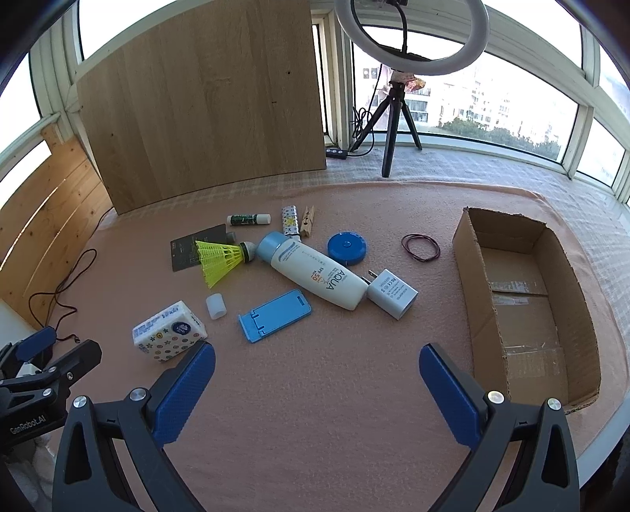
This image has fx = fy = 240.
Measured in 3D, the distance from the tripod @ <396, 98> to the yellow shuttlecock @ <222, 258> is 418 mm.
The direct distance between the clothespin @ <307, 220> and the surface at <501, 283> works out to 286 mm.
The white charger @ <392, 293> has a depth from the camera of 247 mm.
